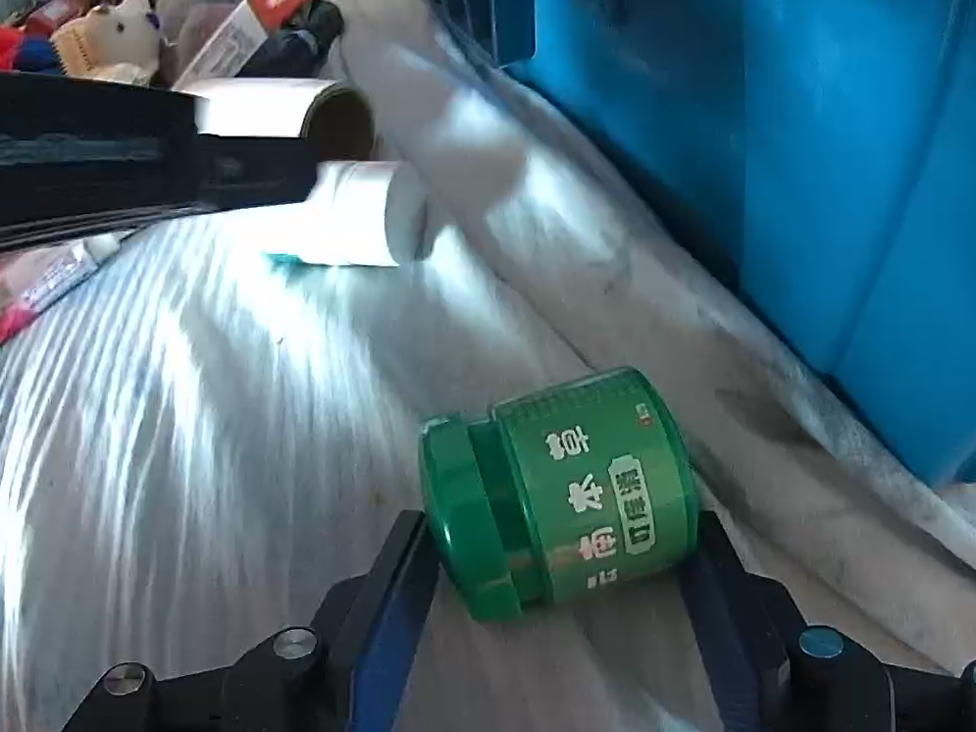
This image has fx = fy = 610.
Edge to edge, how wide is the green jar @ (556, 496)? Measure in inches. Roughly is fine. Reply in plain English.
To fit around the green jar @ (556, 496), the fingers should spread 2 inches.

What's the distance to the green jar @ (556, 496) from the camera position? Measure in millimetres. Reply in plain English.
From the viewpoint of this photo, the green jar @ (556, 496) is 97 millimetres away.

